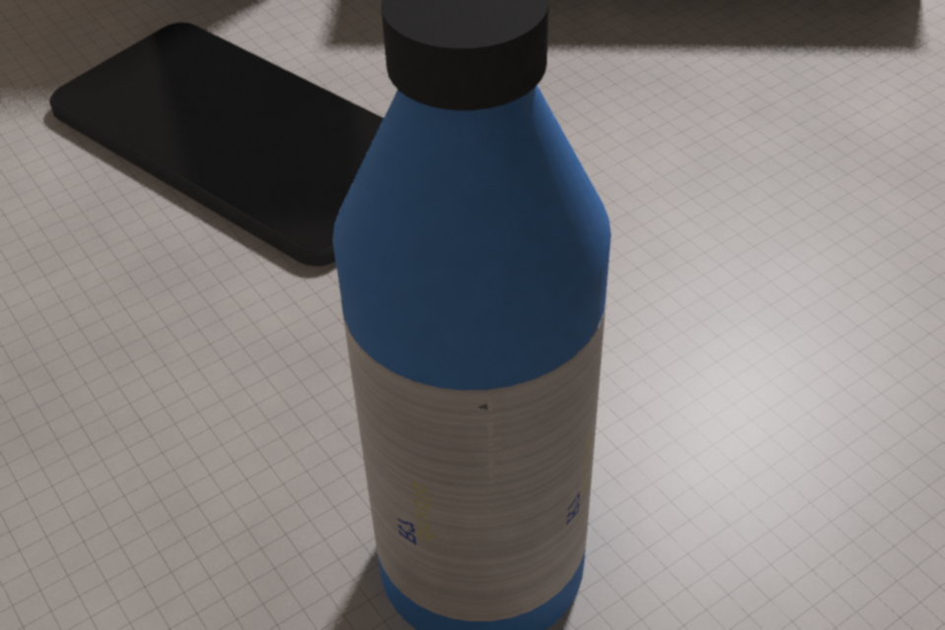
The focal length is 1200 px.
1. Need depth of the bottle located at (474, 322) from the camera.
Approximately 23.3 cm
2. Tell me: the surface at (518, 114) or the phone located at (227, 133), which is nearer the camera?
The surface at (518, 114)
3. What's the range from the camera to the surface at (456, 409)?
Approximately 25.1 cm
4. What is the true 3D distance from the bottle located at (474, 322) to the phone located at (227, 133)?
Approximately 26.7 cm
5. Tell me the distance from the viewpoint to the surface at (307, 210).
Approximately 43.9 cm
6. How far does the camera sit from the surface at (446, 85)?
Approximately 21.0 cm
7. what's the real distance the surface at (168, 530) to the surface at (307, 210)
Approximately 13.6 cm
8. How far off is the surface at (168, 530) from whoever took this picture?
Approximately 35.3 cm
